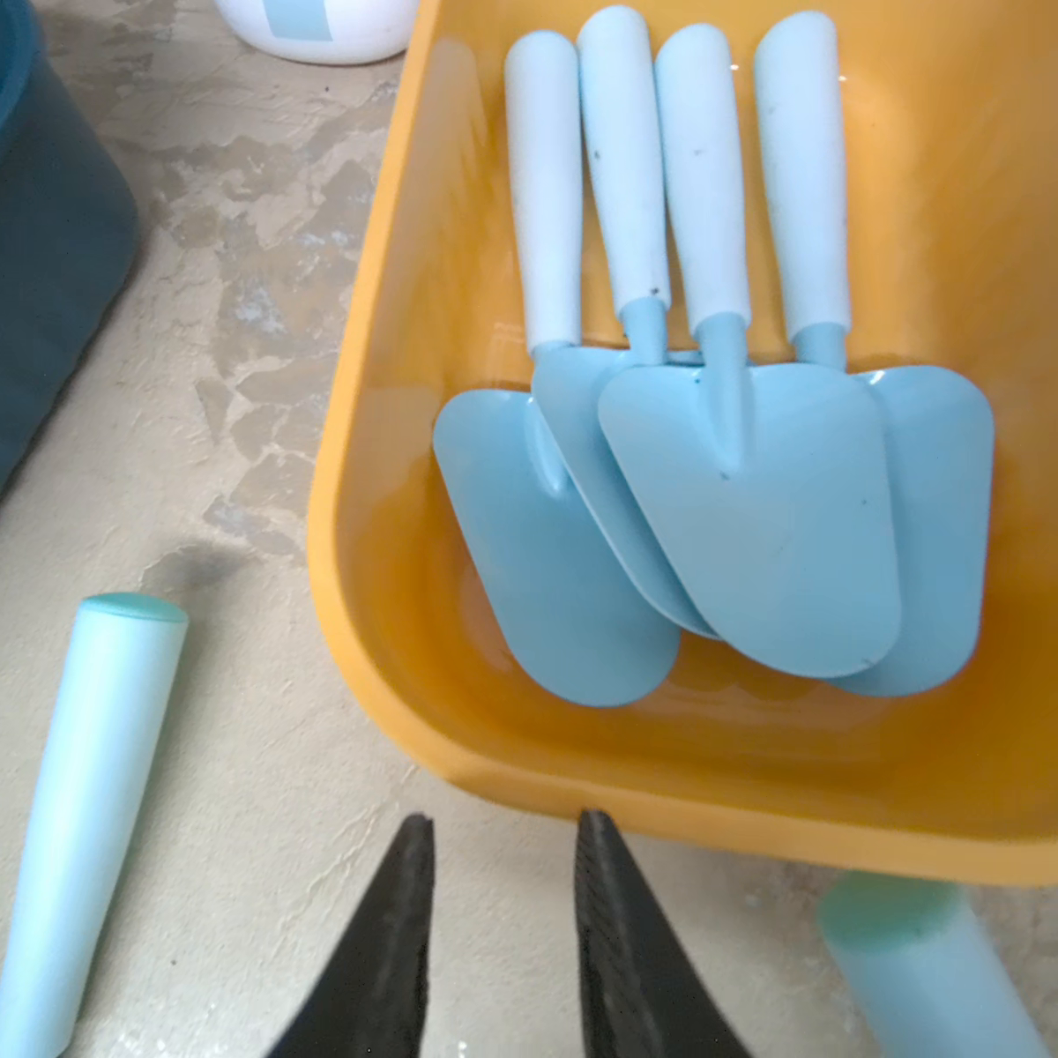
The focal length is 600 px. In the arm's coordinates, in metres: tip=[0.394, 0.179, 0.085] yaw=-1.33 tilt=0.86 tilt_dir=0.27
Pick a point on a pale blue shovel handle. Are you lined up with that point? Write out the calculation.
Pale blue shovel handle: at (615, 53)
Spot straight below the gripper: (516, 835)
Gap right in the image: about 0.034 m
Gap up in the image: about 0.214 m
Image right, in the arm's axes = (cos(yaw), sin(yaw)) = (cos(-1.33), sin(-1.33)) = (0.238, -0.971)
Image up, in the arm's axes = (-sin(yaw), cos(yaw)) = (0.971, 0.238)
Move = gap right * image right + gap up * image up = 0.034 * (0.238, -0.971) + 0.214 * (0.971, 0.238) = (0.216, 0.018) m
Goal = tip + move = (0.394, 0.179) + (0.216, 0.018) = (0.610, 0.197) m
Distance to move = sqrt(0.216^2 + 0.018^2) = 0.217 m
Lined up (within 0.02 m)? 0.217 >= 0.02, so no
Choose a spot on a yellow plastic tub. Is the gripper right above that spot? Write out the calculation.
Yellow plastic tub: at (1039, 773)
Spot straight below the gripper: (516, 835)
Gap right in the image: about 0.099 m
Gap up in the image: about 0.013 m
Image right, in the arm's axes = (cos(yaw), sin(yaw)) = (cos(-1.33), sin(-1.33)) = (0.238, -0.971)
Image up, in the arm's axes = (-sin(yaw), cos(yaw)) = (0.971, 0.238)
Move = gap right * image right + gap up * image up = 0.099 * (0.238, -0.971) + 0.013 * (0.971, 0.238) = (0.036, -0.093) m
Goal = tip + move = (0.394, 0.179) + (0.036, -0.093) = (0.430, 0.086) m
Distance to move = sqrt(0.036^2 + (-0.093)^2) = 0.100 m
Lined up (within 0.02 m)? 0.100 >= 0.02, so no
